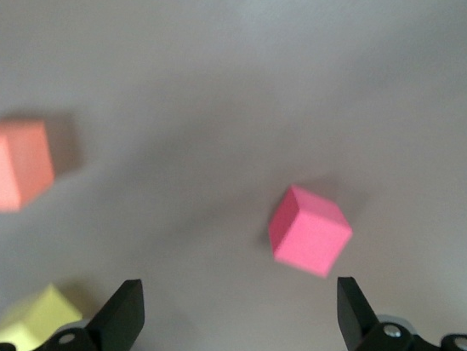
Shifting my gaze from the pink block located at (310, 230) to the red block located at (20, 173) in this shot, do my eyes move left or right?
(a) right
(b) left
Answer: (b)
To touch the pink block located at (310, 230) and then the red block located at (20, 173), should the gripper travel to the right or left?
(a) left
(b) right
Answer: (a)
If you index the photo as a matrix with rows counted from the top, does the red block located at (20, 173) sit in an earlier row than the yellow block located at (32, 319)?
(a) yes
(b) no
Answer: (a)
